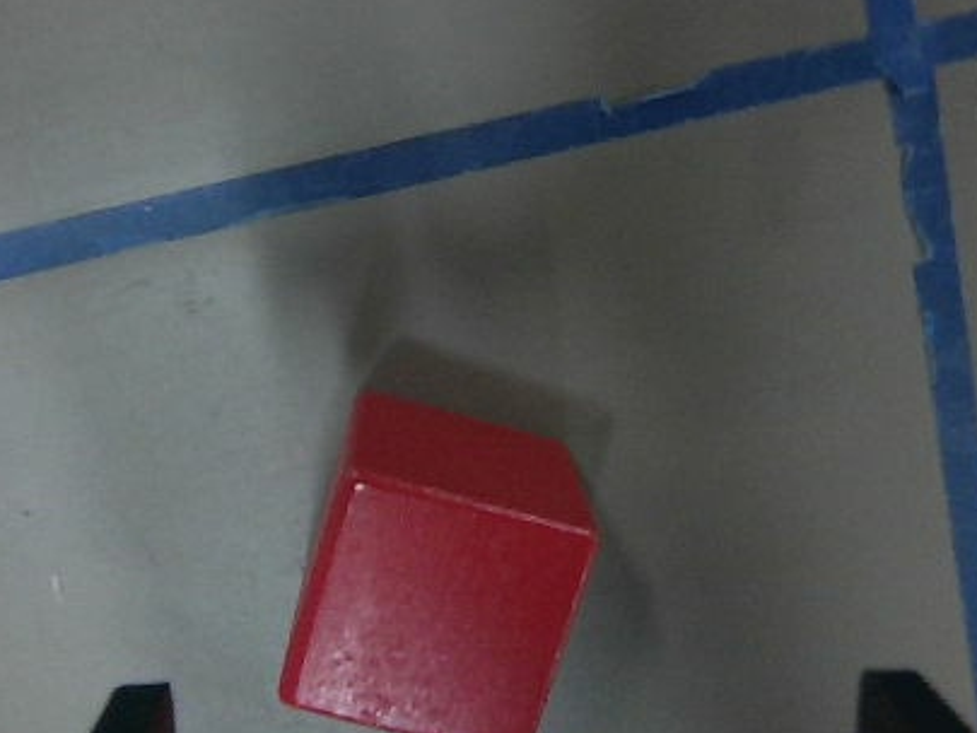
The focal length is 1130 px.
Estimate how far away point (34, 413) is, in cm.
25.1
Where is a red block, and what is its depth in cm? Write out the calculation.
Location: (440, 606)
Opposite edges: (313, 542), (576, 616)
Size in the image = √((576 − 313)² + (616 − 542)²) = 273 px
Physical size ≈ 5.1 cm
Depth = focal length × physical size / size in the image = 1130 × 5.1 / 273 = 21.1 cm
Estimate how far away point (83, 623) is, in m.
0.262
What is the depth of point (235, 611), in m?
0.262
